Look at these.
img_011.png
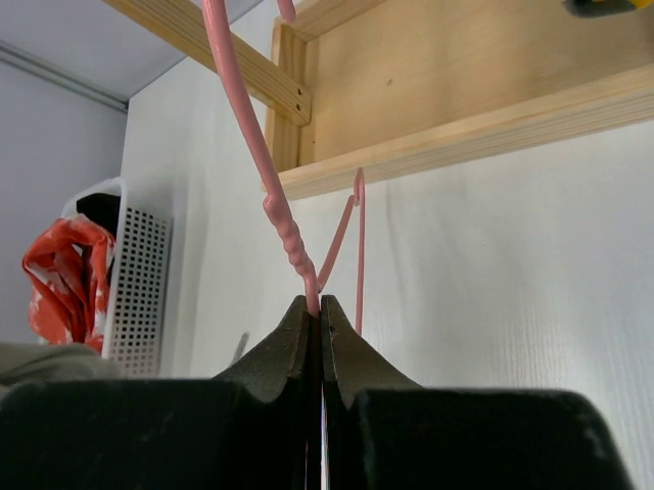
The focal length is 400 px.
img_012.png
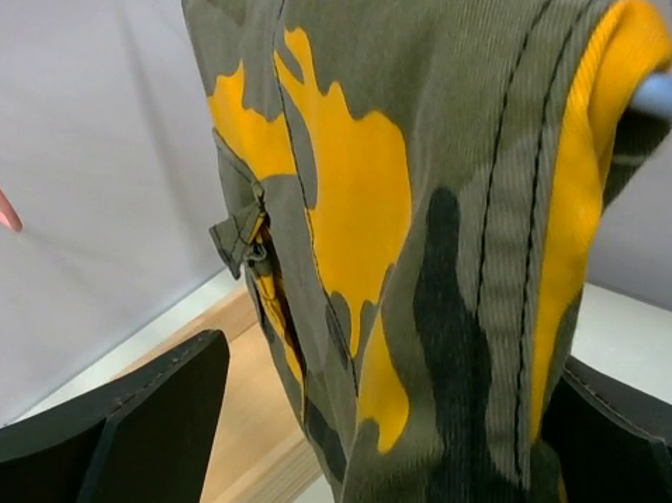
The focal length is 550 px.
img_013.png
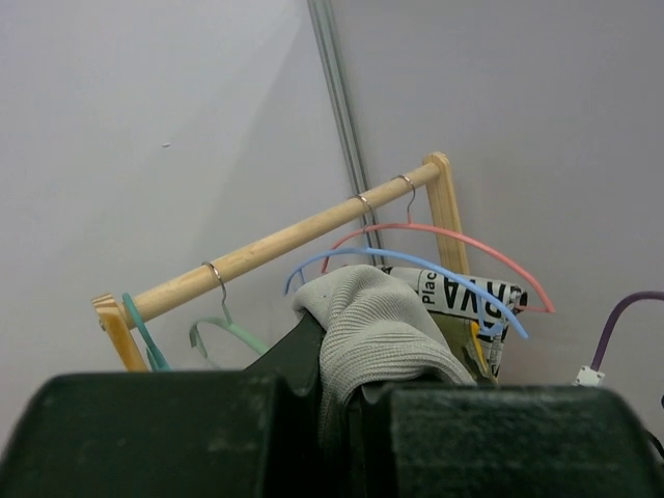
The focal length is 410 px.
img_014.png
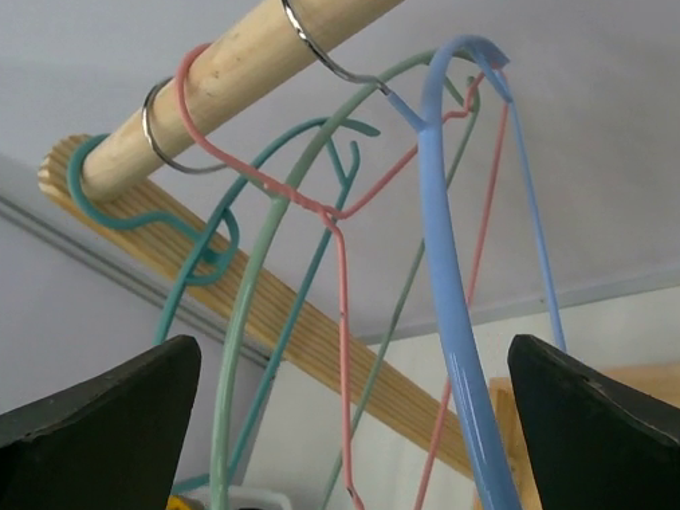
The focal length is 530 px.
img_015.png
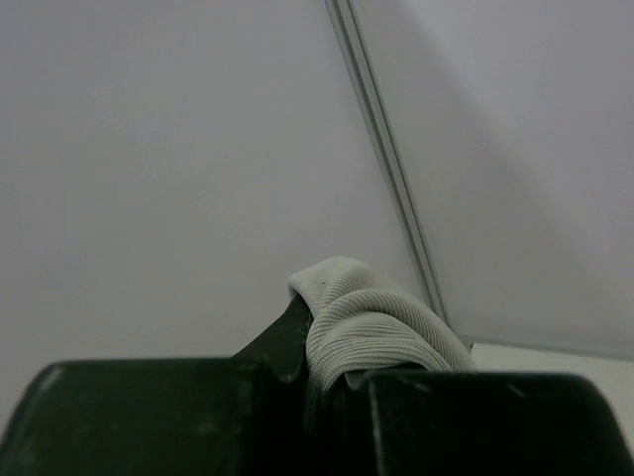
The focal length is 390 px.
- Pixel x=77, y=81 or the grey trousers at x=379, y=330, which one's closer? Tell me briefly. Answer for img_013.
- Closer: the grey trousers at x=379, y=330
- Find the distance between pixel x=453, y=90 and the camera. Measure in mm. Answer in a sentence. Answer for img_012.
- It's about 78 mm away.
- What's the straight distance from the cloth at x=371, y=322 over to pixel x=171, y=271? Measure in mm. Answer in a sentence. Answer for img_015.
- My estimate is 331 mm.
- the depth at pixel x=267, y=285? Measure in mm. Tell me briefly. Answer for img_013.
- Estimated at 802 mm.
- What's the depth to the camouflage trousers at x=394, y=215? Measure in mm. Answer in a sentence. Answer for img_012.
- I'd say 109 mm.
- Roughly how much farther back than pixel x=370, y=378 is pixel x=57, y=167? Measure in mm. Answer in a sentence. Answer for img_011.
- My estimate is 762 mm.
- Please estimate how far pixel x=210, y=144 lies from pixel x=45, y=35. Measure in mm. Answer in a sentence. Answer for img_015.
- That's roughly 165 mm.
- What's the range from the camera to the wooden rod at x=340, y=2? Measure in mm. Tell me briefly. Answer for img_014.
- Maybe 174 mm.
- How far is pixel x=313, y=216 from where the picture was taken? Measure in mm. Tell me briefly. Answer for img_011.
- 485 mm or so.
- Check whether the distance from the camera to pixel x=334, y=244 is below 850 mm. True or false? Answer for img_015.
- True.
